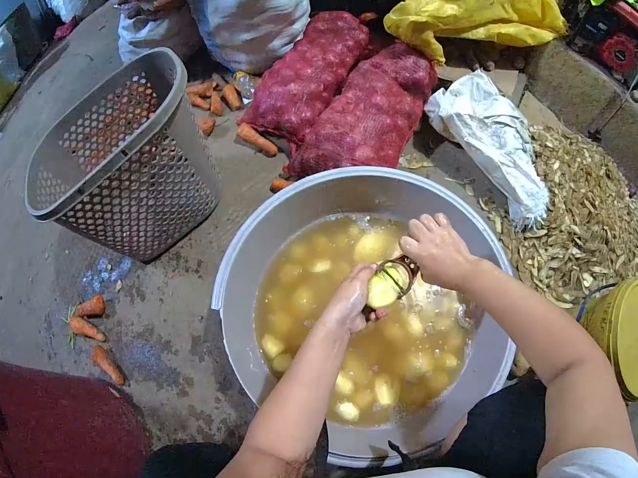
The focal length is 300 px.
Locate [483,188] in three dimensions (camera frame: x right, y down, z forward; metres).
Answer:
(0.493, -0.155, 0.802)

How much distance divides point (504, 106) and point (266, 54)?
799 millimetres

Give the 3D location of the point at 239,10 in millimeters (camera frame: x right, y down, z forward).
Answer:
(-264, -665, 677)

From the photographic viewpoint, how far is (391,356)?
579 mm

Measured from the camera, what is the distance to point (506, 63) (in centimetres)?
103.9

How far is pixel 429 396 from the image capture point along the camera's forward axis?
0.540 meters

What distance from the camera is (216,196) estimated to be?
0.782 meters

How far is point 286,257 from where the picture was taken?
0.683 metres

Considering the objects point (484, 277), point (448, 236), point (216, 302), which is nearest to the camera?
point (484, 277)

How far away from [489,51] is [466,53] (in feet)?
0.389

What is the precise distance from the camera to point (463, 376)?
0.544 meters

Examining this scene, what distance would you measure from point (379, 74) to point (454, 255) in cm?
62.4

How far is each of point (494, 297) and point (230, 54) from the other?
3.375 ft

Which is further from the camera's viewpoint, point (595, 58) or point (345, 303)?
point (595, 58)

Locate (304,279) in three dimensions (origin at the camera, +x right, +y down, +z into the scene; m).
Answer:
(-0.032, 0.088, 0.654)

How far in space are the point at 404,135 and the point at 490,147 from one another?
0.791 feet

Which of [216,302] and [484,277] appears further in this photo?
[216,302]

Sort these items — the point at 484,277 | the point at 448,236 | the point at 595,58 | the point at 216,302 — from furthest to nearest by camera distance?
1. the point at 595,58
2. the point at 216,302
3. the point at 448,236
4. the point at 484,277

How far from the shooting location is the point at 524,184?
0.651 m

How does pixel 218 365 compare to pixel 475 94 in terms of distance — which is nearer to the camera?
pixel 218 365

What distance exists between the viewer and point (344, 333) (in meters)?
0.378

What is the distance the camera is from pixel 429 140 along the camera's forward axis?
0.881 metres

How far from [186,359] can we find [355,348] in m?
0.430
